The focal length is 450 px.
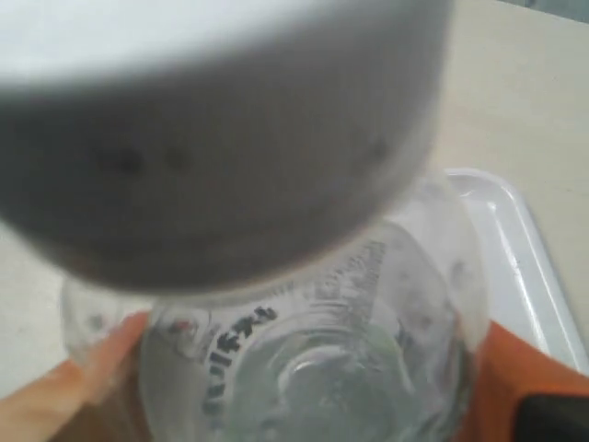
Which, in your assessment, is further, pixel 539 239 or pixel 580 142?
pixel 580 142

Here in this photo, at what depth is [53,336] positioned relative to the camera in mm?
269

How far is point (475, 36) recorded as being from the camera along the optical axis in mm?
421

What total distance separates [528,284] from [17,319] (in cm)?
30.1

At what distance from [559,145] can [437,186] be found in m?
0.094

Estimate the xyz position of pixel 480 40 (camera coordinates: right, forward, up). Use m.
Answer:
(0.170, 0.415, 0.147)

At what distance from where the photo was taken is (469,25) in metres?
0.433

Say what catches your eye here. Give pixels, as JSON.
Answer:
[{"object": "blurred cap", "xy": [222, 138]}, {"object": "bottle", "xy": [313, 360]}]

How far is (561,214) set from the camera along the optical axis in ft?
0.940

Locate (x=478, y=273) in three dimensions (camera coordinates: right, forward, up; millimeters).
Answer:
(107, 265, -41)

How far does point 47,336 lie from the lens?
0.269 metres

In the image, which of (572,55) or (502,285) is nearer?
(502,285)

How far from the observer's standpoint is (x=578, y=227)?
0.915 ft

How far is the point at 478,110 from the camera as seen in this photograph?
357mm

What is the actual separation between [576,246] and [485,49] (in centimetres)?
21.2

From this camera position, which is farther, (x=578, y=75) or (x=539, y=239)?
(x=578, y=75)

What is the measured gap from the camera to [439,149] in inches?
13.17

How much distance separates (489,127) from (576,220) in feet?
0.311
